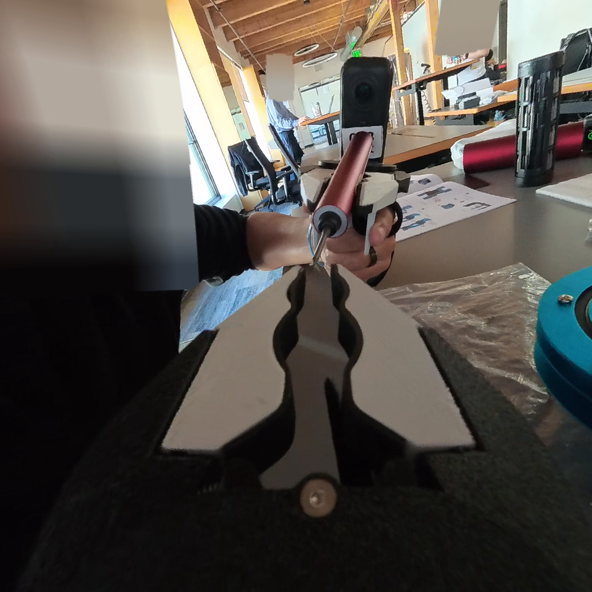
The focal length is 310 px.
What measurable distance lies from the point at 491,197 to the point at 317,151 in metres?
3.192

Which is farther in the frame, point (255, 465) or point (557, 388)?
point (557, 388)

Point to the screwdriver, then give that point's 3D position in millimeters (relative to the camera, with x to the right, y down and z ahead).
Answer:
(346, 173), at (34, -79, 199)

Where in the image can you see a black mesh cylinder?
(539, 121)

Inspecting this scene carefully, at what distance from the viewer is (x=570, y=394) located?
5.05 inches

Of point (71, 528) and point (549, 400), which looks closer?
point (71, 528)

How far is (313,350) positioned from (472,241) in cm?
26.7

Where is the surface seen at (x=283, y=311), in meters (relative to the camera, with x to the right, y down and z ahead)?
(-0.003, 0.005, 0.102)

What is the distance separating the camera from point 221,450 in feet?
0.210

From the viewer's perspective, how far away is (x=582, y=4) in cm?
394.9

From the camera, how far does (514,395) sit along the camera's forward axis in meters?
0.193

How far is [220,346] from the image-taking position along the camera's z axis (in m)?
0.090

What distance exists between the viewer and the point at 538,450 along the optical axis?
0.058m

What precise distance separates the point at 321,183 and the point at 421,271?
0.738 ft

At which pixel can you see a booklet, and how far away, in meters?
[453, 205], 0.521 meters

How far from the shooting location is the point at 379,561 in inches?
1.70

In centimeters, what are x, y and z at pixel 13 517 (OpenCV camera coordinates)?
(-17.3, 13.7, 20.7)

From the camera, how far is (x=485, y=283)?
305mm

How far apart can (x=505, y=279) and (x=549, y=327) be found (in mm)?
191
